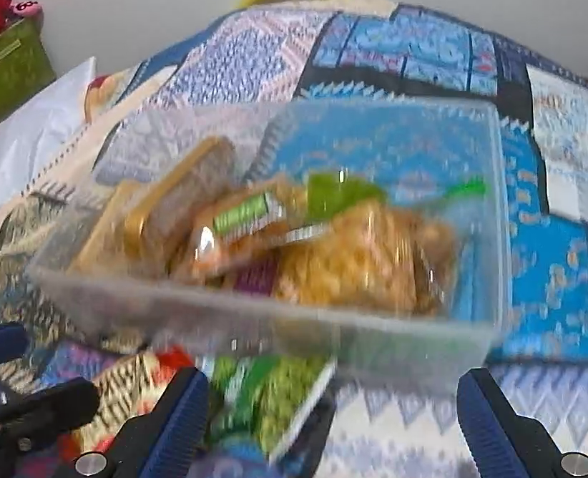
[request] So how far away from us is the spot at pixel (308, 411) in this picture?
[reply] 195 mm.
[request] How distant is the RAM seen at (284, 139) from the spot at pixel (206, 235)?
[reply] No RAM in view.
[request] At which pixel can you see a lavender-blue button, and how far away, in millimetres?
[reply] No lavender-blue button in this image.
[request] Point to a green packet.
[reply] (271, 394)
